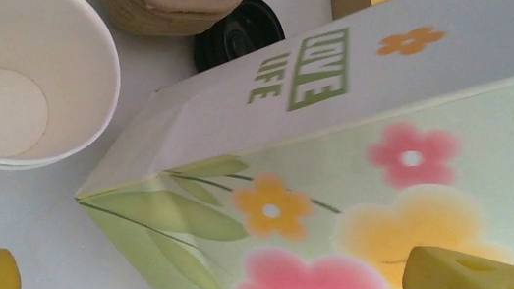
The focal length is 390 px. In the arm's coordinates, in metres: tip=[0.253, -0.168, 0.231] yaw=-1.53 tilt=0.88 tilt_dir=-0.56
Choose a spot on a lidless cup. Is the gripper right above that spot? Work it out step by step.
Lidless cup: at (7, 66)
Going straight down, the gripper lands at: (38, 239)
Error right in the picture ≈ -0.034 m
Error up in the picture ≈ 0.112 m
Picture right, in the arm's axes = (cos(yaw), sin(yaw)) = (cos(-1.53), sin(-1.53)) = (0.041, -0.999)
Picture up, in the arm's axes = (-sin(yaw), cos(yaw)) = (0.999, 0.041)
Move = error right · picture right + error up · picture up = -0.034 · (0.041, -0.999) + 0.112 · (0.999, 0.041) = (0.110, 0.039) m
Target = tip + move = (0.253, -0.168) + (0.110, 0.039) = (0.363, -0.129) m
Length of the move = √(0.110² + 0.039²) = 0.117 m
Lined up (within 0.02 m)? 0.117 ≥ 0.02, so no
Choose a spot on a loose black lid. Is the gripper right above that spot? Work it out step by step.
Loose black lid: at (238, 33)
Going straight down, the gripper lands at: (38, 239)
Error right in the picture ≈ 0.153 m
Error up in the picture ≈ 0.180 m
Picture right, in the arm's axes = (cos(yaw), sin(yaw)) = (cos(-1.53), sin(-1.53)) = (0.041, -0.999)
Picture up, in the arm's axes = (-sin(yaw), cos(yaw)) = (0.999, 0.041)
Move = error right · picture right + error up · picture up = 0.153 · (0.041, -0.999) + 0.180 · (0.999, 0.041) = (0.186, -0.145) m
Target = tip + move = (0.253, -0.168) + (0.186, -0.145) = (0.439, -0.313) m
Length of the move = √(0.186² + (-0.145)²) = 0.236 m
Lined up (within 0.02 m)? 0.236 ≥ 0.02, so no
